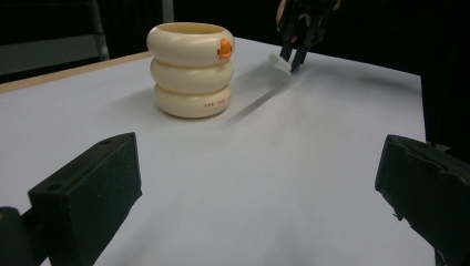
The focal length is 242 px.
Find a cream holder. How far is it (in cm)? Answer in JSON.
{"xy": [191, 69], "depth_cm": 26.7}
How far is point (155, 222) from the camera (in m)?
0.176
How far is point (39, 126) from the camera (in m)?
0.267
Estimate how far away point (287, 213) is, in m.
0.191
